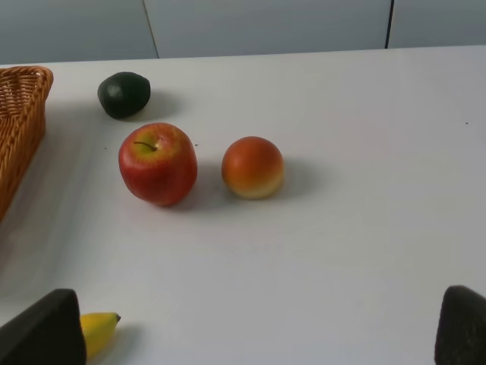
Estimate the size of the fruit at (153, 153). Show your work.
Actual span: about 8.3 cm
Opposite edges: (140, 127), (177, 201)
Span in pixels = sqrt((177 - 140)^2 + (201 - 127)^2) = 83 px
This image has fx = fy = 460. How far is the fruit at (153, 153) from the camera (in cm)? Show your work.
Distance = focal length * actual span / span in pixels = 460 * 8.3 / 83 = 46.0 cm
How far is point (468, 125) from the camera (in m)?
0.524
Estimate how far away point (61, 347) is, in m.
0.103
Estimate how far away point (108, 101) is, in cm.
57.4
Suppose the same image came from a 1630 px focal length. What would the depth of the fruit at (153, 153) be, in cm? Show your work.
Distance = focal length * actual span / span in pixels = 1630 * 8.3 / 83 = 163.0 cm
